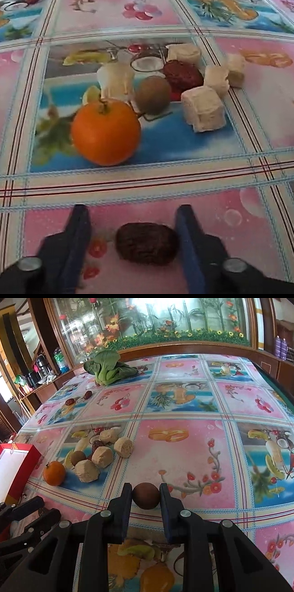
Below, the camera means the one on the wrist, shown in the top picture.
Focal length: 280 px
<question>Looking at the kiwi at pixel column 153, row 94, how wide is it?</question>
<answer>22 mm</answer>
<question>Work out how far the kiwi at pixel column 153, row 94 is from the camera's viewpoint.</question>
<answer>162 mm</answer>
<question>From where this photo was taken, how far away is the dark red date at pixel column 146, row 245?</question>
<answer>110 mm</answer>
